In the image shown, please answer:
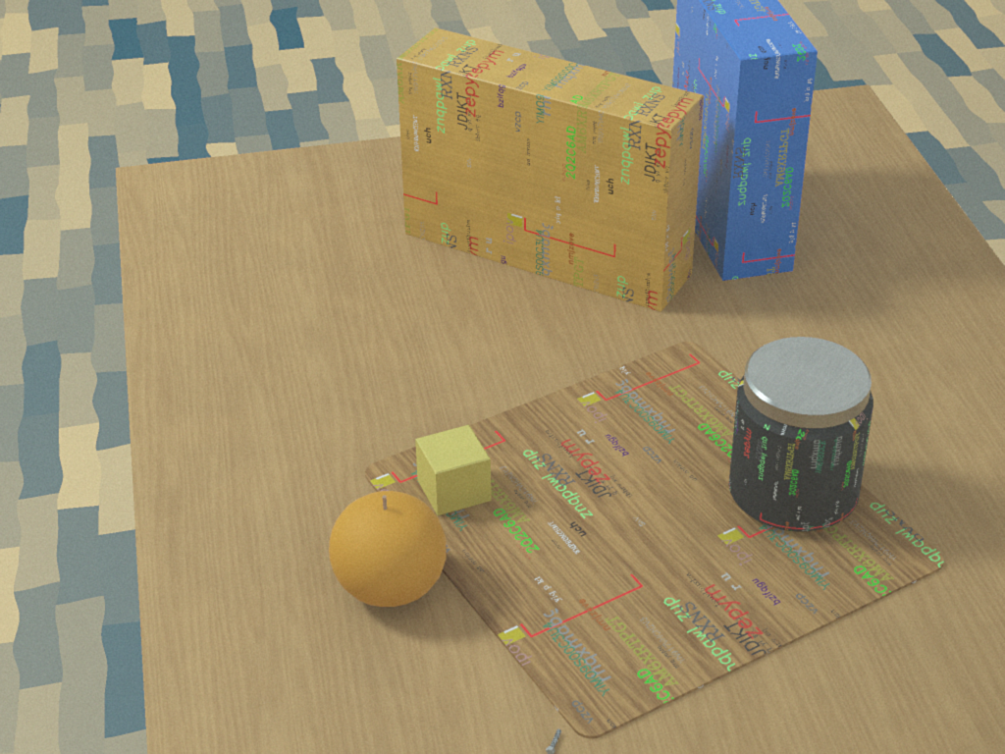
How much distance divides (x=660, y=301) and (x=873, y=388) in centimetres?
18.2

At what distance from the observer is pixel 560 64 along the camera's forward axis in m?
1.367

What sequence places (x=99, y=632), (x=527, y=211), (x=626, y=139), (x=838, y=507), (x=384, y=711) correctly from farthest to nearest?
(x=99, y=632) > (x=527, y=211) > (x=626, y=139) > (x=838, y=507) > (x=384, y=711)

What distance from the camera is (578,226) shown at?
4.534 feet

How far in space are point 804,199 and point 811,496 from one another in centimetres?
42.9

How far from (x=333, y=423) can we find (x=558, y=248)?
0.247 m

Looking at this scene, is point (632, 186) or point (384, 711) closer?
point (384, 711)

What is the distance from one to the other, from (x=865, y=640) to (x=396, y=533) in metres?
0.304

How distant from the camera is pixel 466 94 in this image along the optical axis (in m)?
1.364

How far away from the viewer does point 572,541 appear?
118.2cm

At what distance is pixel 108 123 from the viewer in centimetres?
316.9

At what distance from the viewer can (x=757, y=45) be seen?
1.316 m

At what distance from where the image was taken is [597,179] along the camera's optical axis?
134.7 cm

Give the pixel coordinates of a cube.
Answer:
(453, 469)

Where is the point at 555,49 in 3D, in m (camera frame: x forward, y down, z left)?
(3.374, -0.627, -0.101)

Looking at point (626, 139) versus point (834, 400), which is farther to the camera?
point (626, 139)

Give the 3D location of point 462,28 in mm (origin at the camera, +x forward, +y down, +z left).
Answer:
(3444, -681, 78)

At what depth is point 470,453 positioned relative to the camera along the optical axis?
47.01 inches
